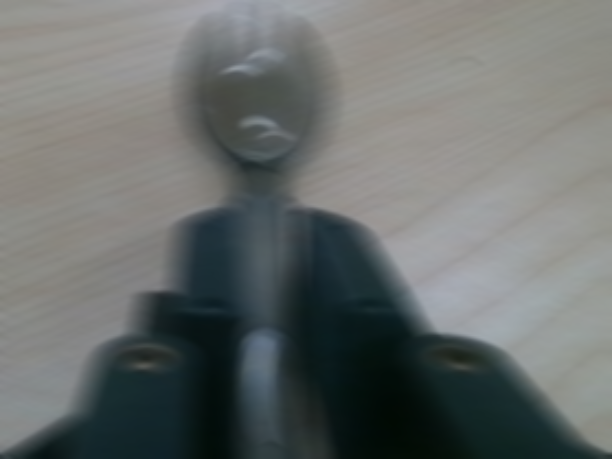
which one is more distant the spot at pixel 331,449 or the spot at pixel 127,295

spot at pixel 127,295

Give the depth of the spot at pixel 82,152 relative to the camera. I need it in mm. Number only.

125

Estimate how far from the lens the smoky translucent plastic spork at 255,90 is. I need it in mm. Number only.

117

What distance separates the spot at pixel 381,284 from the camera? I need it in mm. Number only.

83

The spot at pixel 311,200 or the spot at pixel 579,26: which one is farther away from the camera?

spot at pixel 579,26

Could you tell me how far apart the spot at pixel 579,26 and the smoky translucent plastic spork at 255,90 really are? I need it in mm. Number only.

96

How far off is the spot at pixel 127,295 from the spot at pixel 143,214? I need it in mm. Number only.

18

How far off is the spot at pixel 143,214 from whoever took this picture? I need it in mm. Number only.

119

